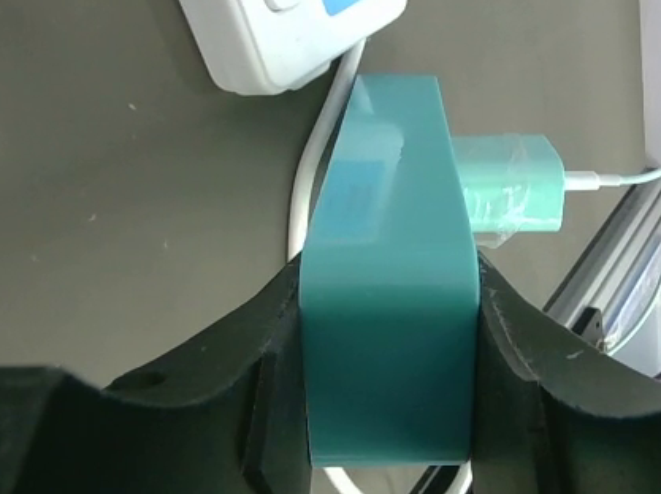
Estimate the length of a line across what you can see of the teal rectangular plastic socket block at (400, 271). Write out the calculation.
Physical size ≈ 3.1 cm
Opposite edges: (301, 271), (477, 271)
Size in the image = 477 − 301 = 176 px
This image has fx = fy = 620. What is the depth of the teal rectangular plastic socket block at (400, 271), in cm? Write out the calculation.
Depth = focal length × physical size / size in the image = 620 × 3.1 / 176 = 10.9 cm
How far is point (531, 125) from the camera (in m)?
0.395
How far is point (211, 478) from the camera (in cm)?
6.0
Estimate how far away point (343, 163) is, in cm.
15.2
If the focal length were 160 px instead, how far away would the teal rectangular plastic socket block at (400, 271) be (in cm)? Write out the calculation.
Depth = focal length × physical size / size in the image = 160 × 3.1 / 176 = 2.8 cm
